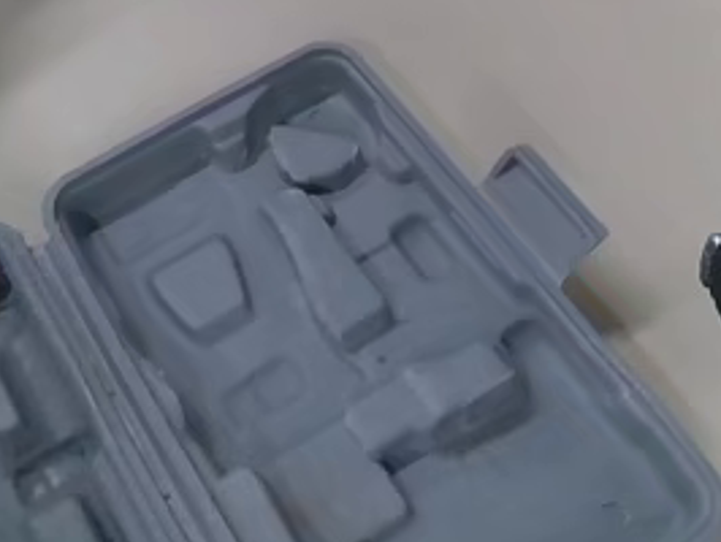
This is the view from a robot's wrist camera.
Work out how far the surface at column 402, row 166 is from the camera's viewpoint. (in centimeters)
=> 35.3 centimeters
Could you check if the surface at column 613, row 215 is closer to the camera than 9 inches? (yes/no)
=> No
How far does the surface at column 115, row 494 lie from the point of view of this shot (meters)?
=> 0.300 meters
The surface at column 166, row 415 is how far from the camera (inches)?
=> 12.2 inches
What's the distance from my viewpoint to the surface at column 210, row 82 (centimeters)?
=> 38.6 centimeters
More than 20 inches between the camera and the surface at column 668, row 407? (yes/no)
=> No
